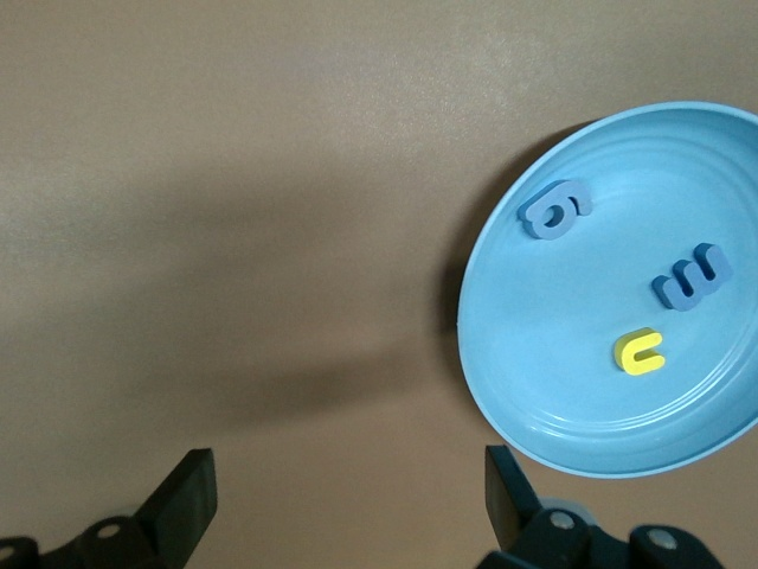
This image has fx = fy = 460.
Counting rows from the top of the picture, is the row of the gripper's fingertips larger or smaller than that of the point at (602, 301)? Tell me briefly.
The row number is larger for the gripper's fingertips.
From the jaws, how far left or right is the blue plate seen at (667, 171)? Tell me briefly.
It's 6.1 inches to the right.
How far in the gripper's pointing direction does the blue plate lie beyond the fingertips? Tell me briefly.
Estimated 3.0 inches.
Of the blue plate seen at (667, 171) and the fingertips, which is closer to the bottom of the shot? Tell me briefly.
The fingertips are closer to the bottom edge than the blue plate seen at (667, 171).
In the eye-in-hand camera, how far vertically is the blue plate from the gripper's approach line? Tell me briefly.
About 4.3 inches up.
